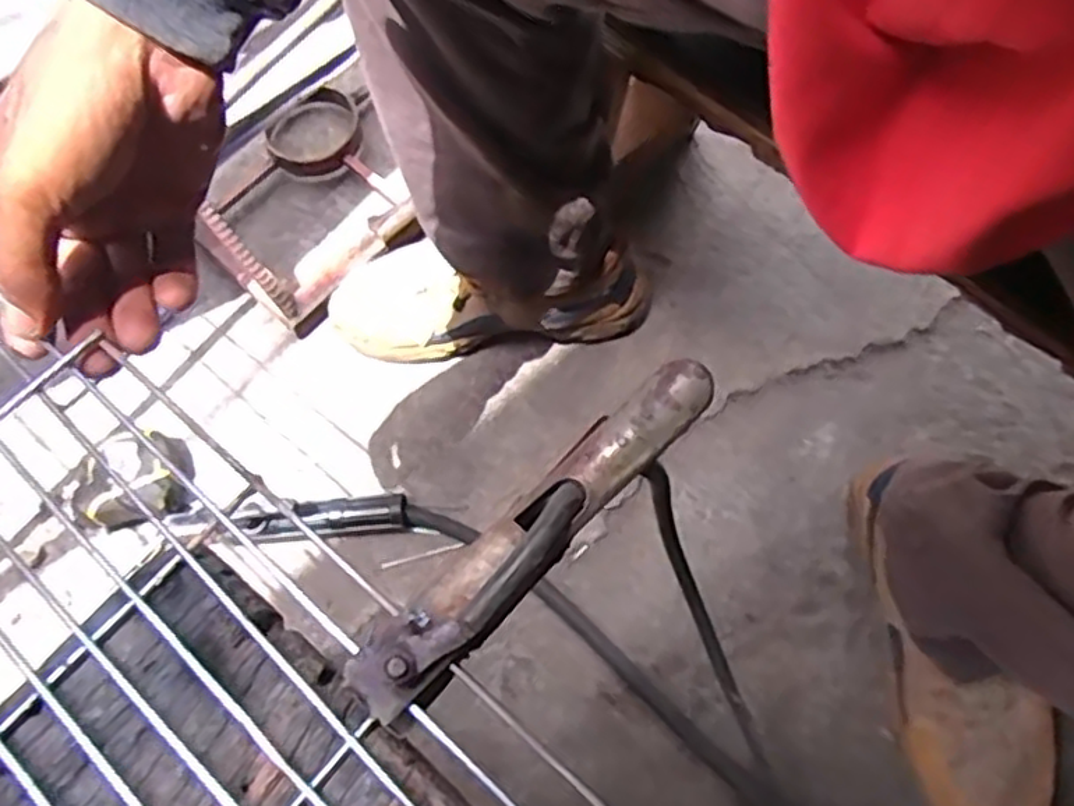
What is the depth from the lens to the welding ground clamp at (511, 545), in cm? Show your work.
Opposite edges: (364, 703), (702, 366)
Physical span across the line of sight ~ 16.6 cm
Span in the image = sqrt((702 - 364)**2 + (703 - 366)**2) = 477 px
Focal length ~ 830 px
Depth = focal length * physical span / span in the image = 830 * 16.6 / 477 = 28.9 cm
